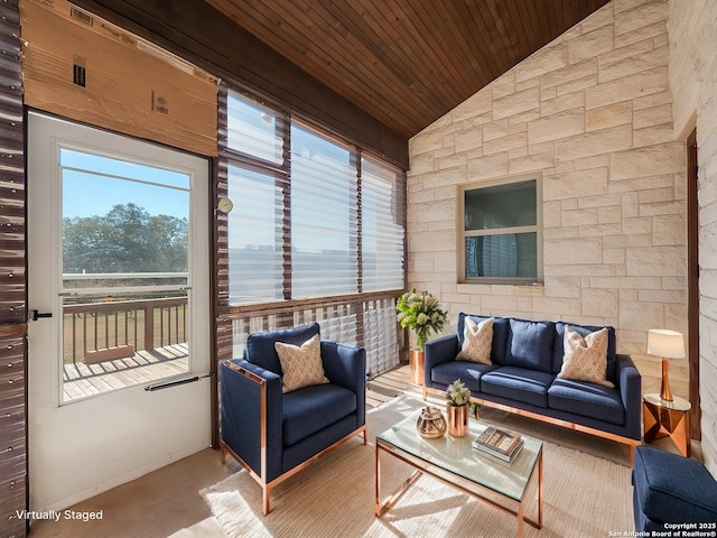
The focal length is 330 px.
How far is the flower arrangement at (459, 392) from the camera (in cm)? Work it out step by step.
Edges: (445, 393), (471, 393)
True span ≈ 15.3 cm
Span in pixels = 471 − 445 = 26 px
Depth = focal length × true span ÷ span in pixels = 330 × 15.3 ÷ 26 = 194.2 cm
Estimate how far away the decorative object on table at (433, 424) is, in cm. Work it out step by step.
Edges: (431, 406), (431, 439)
True span ≈ 20.2 cm
Span in pixels = 439 − 406 = 33 px
Depth = focal length × true span ÷ span in pixels = 330 × 20.2 ÷ 33 = 202.0 cm
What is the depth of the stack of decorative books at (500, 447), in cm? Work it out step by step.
Edges: (479, 434), (519, 451)
True span ≈ 24.3 cm
Span in pixels = √((519 − 479)² + (451 − 434)²) = 43 px
Depth = focal length × true span ÷ span in pixels = 330 × 24.3 ÷ 43 = 186.5 cm
